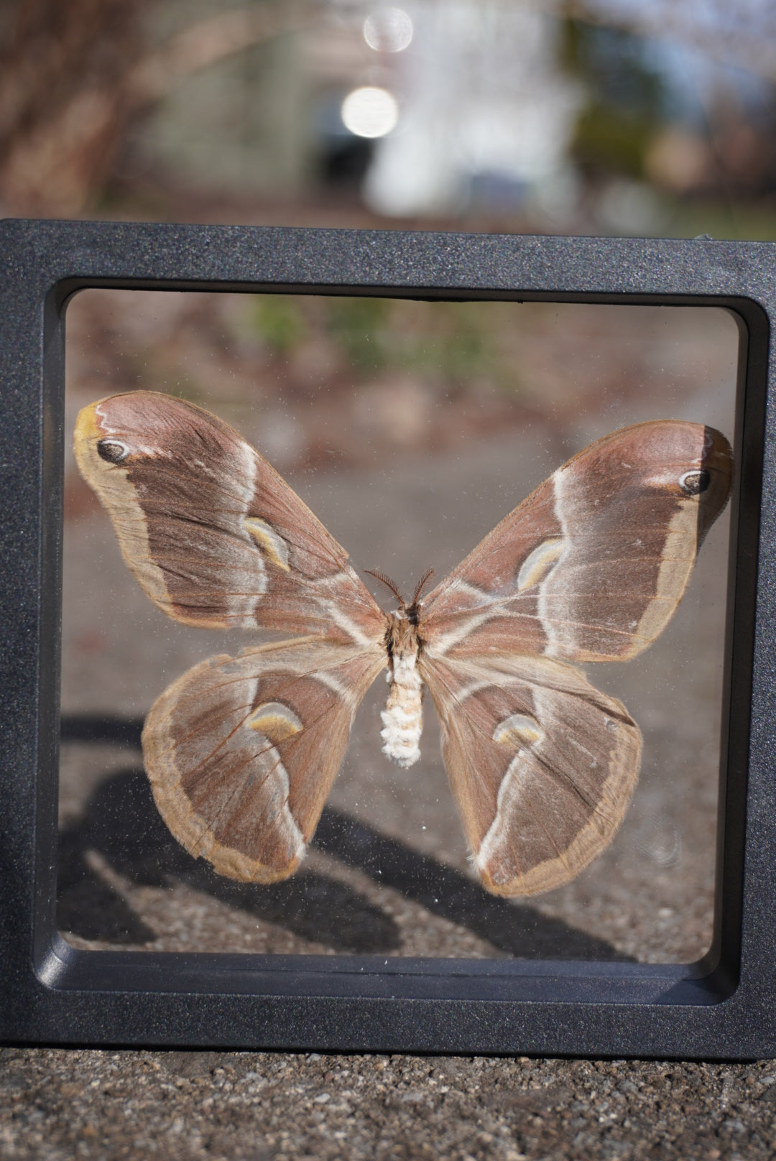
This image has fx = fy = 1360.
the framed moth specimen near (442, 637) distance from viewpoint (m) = 0.250
